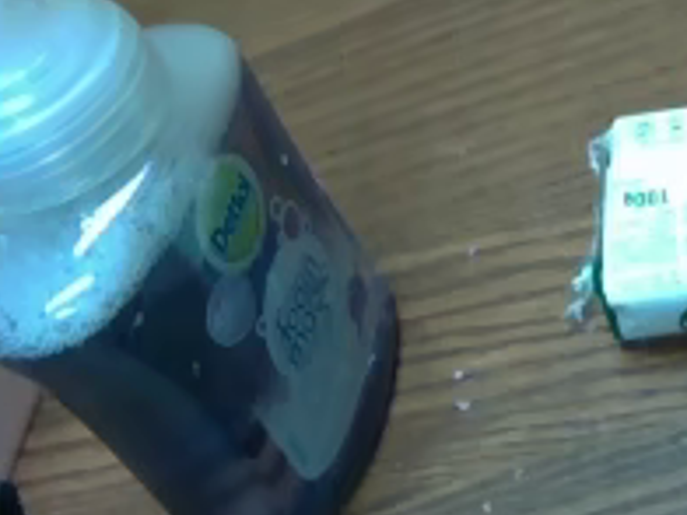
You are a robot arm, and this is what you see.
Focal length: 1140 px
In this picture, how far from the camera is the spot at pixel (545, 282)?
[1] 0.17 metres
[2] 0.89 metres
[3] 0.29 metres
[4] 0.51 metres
[3]
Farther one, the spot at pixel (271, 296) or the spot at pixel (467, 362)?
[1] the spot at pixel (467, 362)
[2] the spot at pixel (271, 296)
[1]
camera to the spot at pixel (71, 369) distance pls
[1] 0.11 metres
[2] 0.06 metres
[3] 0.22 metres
[3]
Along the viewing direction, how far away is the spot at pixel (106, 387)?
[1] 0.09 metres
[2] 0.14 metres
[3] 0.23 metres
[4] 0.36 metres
[3]
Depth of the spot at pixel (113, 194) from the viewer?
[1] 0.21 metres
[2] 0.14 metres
[1]
